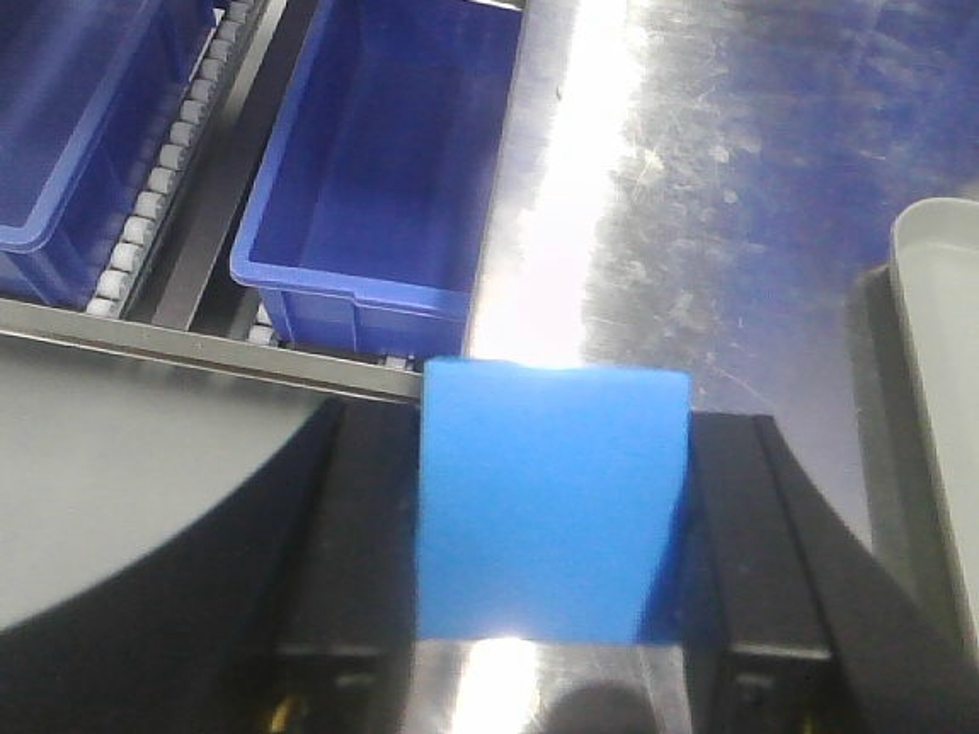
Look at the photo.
width of the blue block @ [554, 469] (centimetres)? Answer: About 3.2 cm.
Camera-to-blue block @ [554, 469] range (centimetres)? Answer: About 10.3 cm.
